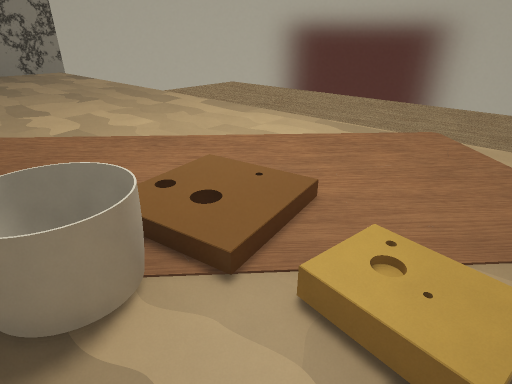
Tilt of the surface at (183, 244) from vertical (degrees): 0°
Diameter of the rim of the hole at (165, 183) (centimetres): 1.7cm
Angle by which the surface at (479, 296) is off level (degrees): 0°
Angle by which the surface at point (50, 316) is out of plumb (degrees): 6°
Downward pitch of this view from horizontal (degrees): 25°
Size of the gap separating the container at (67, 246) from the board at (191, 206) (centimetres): 1.1cm
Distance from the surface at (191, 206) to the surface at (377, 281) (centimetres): 12.9cm
